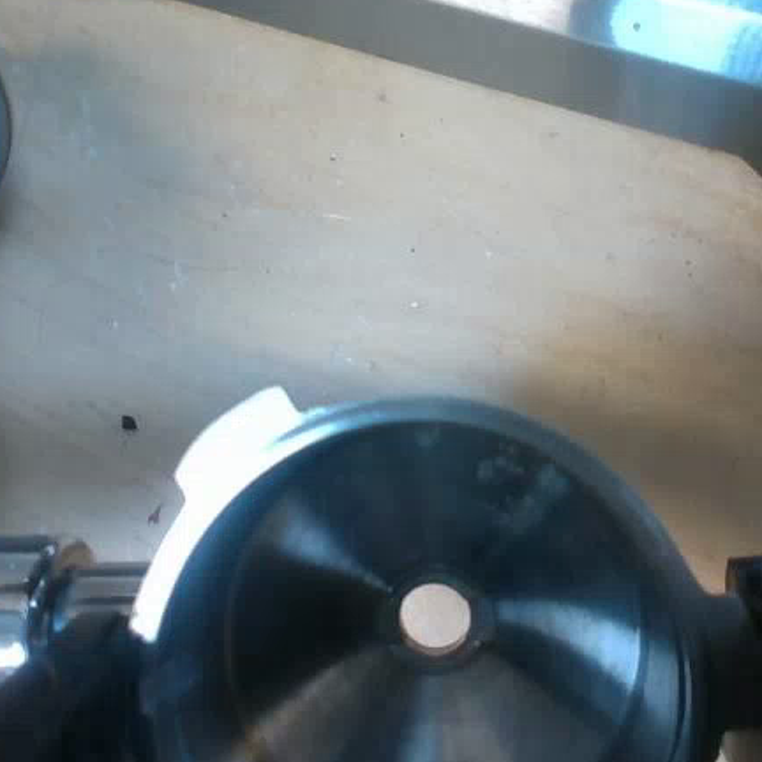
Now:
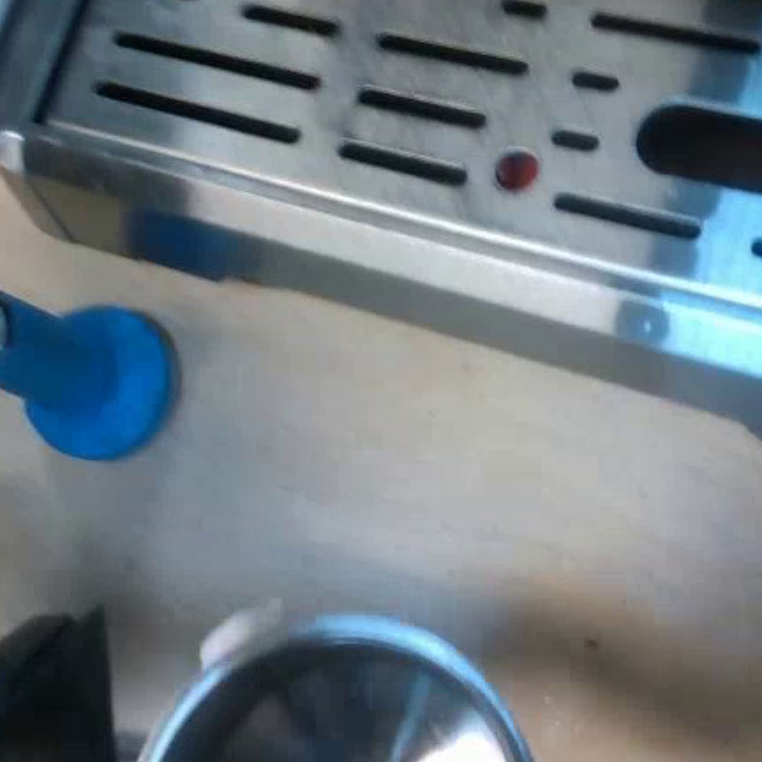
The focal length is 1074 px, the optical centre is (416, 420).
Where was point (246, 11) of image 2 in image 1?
out of view
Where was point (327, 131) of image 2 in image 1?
out of view
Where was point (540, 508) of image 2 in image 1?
[479, 278]
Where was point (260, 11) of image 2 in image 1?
out of view
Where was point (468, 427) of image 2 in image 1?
[386, 176]
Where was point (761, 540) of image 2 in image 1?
[752, 307]
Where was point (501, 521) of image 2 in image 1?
[431, 295]
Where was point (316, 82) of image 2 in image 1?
out of view
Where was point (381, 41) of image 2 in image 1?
out of view
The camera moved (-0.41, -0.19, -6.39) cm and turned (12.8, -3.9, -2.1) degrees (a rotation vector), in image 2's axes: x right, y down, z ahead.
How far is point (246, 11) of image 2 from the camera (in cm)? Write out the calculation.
Same point in image 1: out of view, so can't triangulate
Estimated depth ≈ 30.5 cm
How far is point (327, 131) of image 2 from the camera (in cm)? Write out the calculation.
Same point in image 1: out of view, so can't triangulate
Estimated depth ≈ 29.2 cm
